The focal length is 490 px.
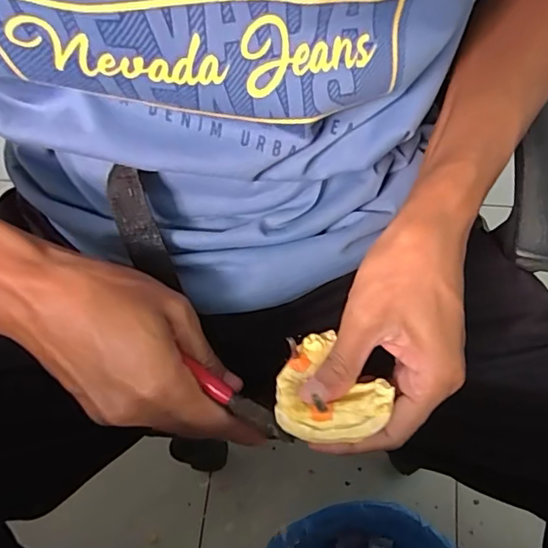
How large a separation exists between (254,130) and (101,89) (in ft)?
0.238

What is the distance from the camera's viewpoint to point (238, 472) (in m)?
0.787

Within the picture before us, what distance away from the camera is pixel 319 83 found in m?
0.257

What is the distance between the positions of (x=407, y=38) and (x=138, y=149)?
0.151 metres

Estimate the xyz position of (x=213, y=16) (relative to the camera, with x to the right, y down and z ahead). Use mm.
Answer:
(-19, -101, 234)

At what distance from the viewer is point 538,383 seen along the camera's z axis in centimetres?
33.5

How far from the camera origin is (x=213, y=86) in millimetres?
250

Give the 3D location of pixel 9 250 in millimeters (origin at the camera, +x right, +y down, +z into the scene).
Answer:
(-123, -6, 283)

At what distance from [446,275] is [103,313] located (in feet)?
0.565

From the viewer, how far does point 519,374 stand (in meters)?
0.338

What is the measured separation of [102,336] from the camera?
0.268 metres

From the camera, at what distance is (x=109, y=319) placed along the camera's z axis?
0.269 meters

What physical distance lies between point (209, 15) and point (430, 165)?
0.404ft

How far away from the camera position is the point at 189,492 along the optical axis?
800 mm

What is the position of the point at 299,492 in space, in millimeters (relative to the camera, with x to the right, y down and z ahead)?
(44, 361, 769)

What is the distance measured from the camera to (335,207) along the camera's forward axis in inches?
13.34

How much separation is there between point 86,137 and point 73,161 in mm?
60

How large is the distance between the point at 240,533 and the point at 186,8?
0.732 metres

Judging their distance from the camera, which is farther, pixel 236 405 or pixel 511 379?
pixel 511 379
